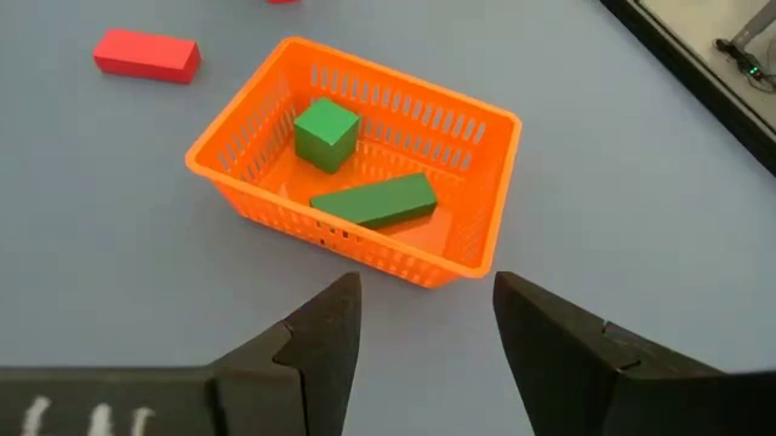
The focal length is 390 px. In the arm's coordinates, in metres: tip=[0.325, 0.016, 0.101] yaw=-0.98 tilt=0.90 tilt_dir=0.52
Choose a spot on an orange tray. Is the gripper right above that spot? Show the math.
Orange tray: pixel (364, 170)
Where the gripper would land: (391, 359)
Error right in the picture ≈ -0.018 m
Error up in the picture ≈ 0.118 m
Picture right, in the arm's axes = (cos(yaw), sin(yaw)) = (cos(-0.98), sin(-0.98)) = (0.557, -0.830)
Picture up, in the arm's axes = (-sin(yaw), cos(yaw)) = (0.830, 0.557)
Move = error right × picture right + error up × picture up = -0.018 × (0.557, -0.830) + 0.118 × (0.830, 0.557) = (0.088, 0.081) m
New position = tip + move = (0.325, 0.016) + (0.088, 0.081) = (0.413, 0.097) m
Length of the move = √(0.088² + 0.081²) = 0.120 m
Lined up (within 0.02 m)? 0.120 ≥ 0.02, so no
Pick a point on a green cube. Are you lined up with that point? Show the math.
Green cube: pixel (326, 131)
Where the gripper would land: (391, 359)
Error right in the picture ≈ -0.042 m
Error up in the picture ≈ 0.122 m
Picture right, in the arm's axes = (cos(yaw), sin(yaw)) = (cos(-0.98), sin(-0.98)) = (0.557, -0.830)
Picture up, in the arm's axes = (-sin(yaw), cos(yaw)) = (0.830, 0.557)
Move = error right × picture right + error up × picture up = -0.042 × (0.557, -0.830) + 0.122 × (0.830, 0.557) = (0.078, 0.103) m
New position = tip + move = (0.325, 0.016) + (0.078, 0.103) = (0.403, 0.119) m
Length of the move = √(0.078² + 0.103²) = 0.129 m
Lined up (within 0.02 m)? 0.129 ≥ 0.02, so no
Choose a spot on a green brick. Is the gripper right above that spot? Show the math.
Green brick: pixel (374, 201)
Where the gripper would land: (391, 359)
Error right in the picture ≈ -0.012 m
Error up in the picture ≈ 0.084 m
Picture right, in the arm's axes = (cos(yaw), sin(yaw)) = (cos(-0.98), sin(-0.98)) = (0.557, -0.830)
Picture up, in the arm's axes = (-sin(yaw), cos(yaw)) = (0.830, 0.557)
Move = error right × picture right + error up × picture up = -0.012 × (0.557, -0.830) + 0.084 × (0.830, 0.557) = (0.063, 0.057) m
New position = tip + move = (0.325, 0.016) + (0.063, 0.057) = (0.388, 0.073) m
Length of the move = √(0.063² + 0.057²) = 0.085 m
Lined up (within 0.02 m)? 0.085 ≥ 0.02, so no
